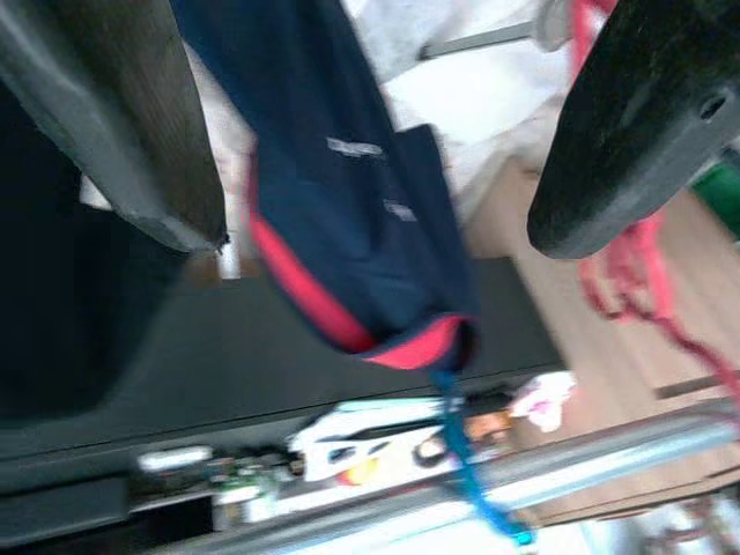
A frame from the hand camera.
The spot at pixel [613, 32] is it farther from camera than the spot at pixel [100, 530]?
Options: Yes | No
No
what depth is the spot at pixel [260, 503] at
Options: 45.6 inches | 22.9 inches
45.6 inches
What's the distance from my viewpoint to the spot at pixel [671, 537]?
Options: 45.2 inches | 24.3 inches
45.2 inches
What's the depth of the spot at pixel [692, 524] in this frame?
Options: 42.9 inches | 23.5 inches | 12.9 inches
42.9 inches
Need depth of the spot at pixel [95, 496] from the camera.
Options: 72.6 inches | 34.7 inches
34.7 inches
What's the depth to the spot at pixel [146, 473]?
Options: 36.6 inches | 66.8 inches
36.6 inches
